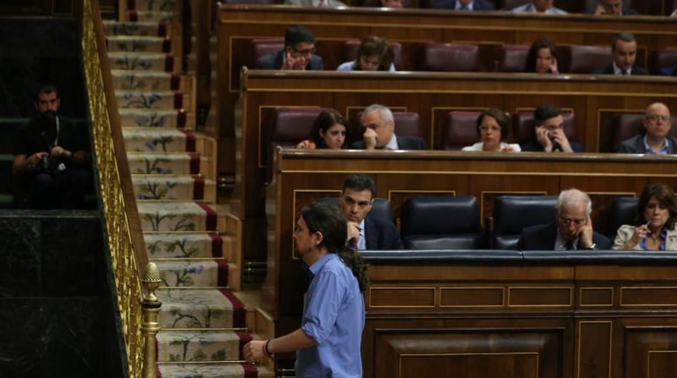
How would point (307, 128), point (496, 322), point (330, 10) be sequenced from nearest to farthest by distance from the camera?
point (496, 322)
point (307, 128)
point (330, 10)

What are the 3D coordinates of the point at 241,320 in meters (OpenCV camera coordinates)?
(-0.28, 0.38, 7.86)

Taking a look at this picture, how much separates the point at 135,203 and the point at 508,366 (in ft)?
3.82

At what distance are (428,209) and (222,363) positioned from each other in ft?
2.49

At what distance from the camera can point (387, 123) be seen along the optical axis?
820 cm

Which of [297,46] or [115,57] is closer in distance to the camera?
[297,46]

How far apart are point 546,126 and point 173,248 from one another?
1272mm

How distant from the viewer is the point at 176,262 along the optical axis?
8.57m

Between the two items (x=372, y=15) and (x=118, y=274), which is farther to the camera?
(x=372, y=15)

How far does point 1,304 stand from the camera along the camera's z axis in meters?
7.90

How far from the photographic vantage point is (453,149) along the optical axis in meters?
8.85

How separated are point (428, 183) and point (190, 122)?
278 centimetres

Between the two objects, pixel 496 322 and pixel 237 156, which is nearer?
pixel 496 322

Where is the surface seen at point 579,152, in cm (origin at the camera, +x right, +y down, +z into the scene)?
(73, -11, 822)

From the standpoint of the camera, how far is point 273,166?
298 inches

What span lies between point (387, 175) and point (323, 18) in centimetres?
266

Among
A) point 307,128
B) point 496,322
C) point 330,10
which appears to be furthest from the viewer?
point 330,10

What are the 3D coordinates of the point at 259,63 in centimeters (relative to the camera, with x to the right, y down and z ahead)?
(-27, -43, 924)

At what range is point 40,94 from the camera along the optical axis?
9008mm

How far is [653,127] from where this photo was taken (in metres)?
8.81

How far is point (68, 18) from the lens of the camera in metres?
10.2

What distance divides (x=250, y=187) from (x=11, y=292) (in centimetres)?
94

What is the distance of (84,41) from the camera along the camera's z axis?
32.3 feet
